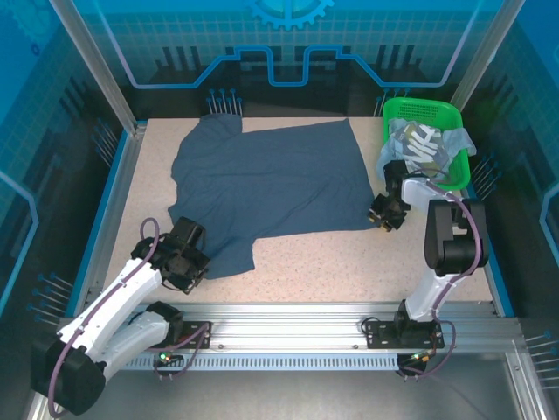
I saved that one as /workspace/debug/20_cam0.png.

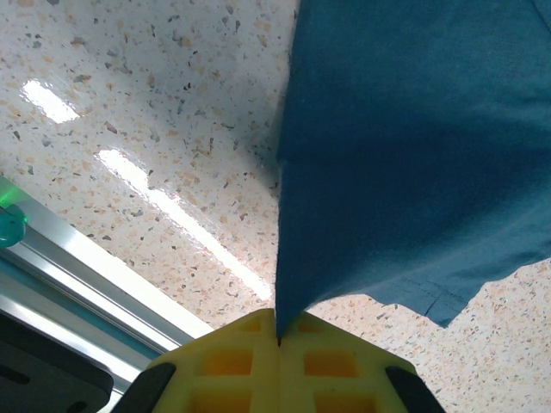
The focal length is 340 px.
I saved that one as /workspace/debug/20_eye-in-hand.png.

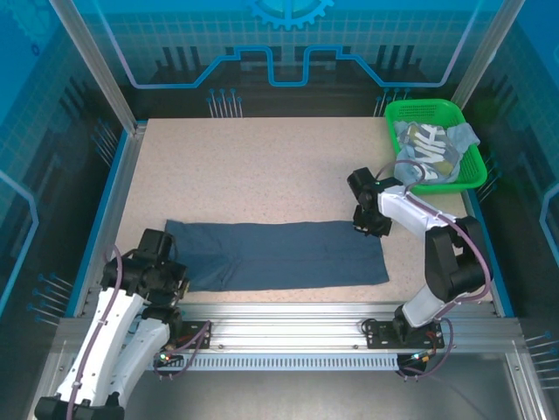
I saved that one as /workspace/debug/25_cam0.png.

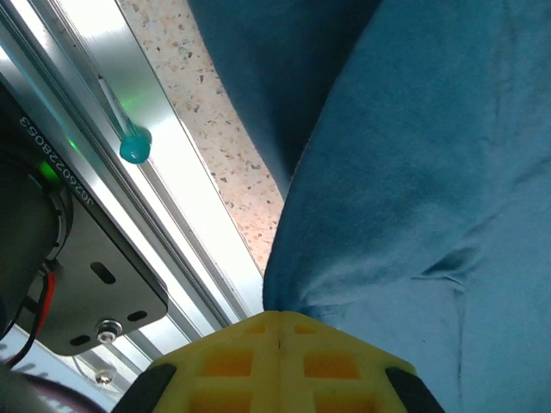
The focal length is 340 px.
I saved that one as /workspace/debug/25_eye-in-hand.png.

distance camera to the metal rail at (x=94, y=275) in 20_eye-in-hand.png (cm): 16.4
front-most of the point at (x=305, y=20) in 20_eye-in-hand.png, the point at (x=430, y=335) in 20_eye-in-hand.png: point at (x=305, y=20) in 20_eye-in-hand.png
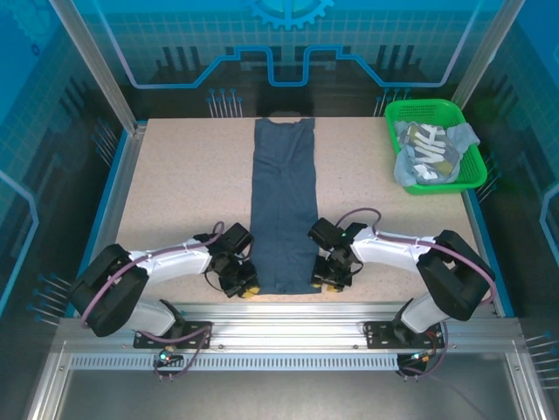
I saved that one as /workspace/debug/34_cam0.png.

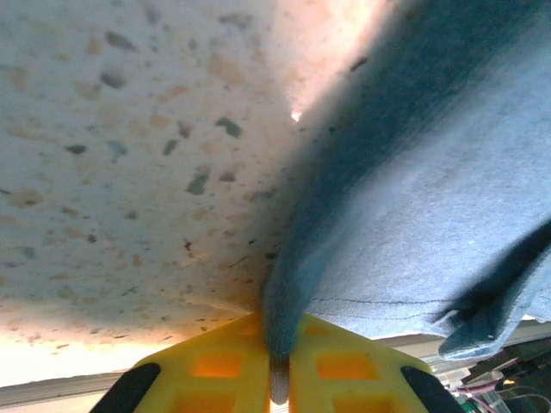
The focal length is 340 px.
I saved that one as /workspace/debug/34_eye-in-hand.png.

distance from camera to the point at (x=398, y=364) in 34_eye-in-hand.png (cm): 6.3
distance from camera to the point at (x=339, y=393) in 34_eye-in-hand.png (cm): 5.7
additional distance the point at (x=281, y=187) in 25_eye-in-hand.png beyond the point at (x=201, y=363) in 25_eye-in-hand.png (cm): 11.1
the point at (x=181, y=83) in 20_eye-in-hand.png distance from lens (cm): 11.9
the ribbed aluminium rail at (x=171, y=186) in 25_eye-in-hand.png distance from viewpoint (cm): 18.1
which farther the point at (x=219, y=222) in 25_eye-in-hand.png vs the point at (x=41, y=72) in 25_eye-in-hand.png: point at (x=219, y=222) in 25_eye-in-hand.png
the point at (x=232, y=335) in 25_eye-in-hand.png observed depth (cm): 7.4
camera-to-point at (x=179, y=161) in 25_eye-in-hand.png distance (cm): 17.3
